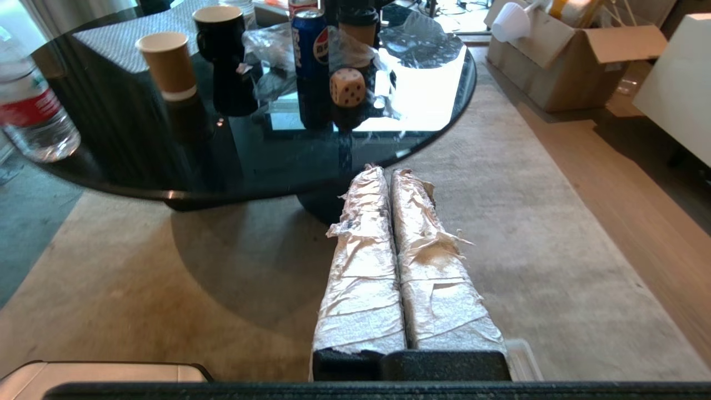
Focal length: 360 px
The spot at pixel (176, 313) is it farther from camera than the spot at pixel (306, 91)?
Yes
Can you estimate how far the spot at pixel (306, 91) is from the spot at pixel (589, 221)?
I'd say 35 in.
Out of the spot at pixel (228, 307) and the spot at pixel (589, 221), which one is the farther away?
I'd go with the spot at pixel (589, 221).
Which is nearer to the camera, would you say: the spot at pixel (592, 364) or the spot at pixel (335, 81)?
Should be the spot at pixel (335, 81).
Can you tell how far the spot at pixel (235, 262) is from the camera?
37 in, roughly.
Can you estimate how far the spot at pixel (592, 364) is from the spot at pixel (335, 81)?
My estimate is 30 in.
